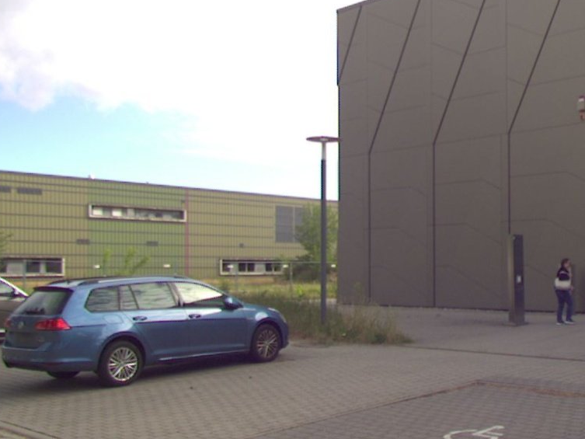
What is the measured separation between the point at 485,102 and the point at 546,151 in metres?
2.50

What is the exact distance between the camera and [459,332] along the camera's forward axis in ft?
54.1

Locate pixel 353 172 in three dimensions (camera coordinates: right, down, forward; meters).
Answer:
(2.07, -1.52, 25.82)

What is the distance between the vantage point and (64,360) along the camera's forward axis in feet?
34.6

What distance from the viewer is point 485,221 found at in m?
21.7

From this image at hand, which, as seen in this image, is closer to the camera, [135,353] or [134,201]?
[135,353]

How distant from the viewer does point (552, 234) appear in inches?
788

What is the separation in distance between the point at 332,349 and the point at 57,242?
218ft

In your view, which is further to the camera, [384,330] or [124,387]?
[384,330]

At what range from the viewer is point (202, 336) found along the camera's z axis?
39.0ft

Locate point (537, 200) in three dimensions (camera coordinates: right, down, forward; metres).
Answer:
(6.67, -0.52, 20.45)

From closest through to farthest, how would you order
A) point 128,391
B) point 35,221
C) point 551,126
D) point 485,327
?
point 128,391, point 485,327, point 551,126, point 35,221

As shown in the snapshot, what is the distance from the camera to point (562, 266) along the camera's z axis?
668 inches

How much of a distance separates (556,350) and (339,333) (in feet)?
14.8

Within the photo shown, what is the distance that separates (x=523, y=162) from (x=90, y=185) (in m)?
64.0

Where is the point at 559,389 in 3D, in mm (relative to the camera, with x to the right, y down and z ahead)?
(3256, 2015, 9034)

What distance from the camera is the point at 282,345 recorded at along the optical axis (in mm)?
13015

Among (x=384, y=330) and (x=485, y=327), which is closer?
(x=384, y=330)

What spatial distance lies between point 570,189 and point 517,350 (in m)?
7.99

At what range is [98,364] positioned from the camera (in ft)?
35.5

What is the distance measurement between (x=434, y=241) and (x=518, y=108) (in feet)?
15.2

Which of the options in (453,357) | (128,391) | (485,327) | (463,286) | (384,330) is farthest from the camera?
(463,286)

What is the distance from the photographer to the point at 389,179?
24659mm
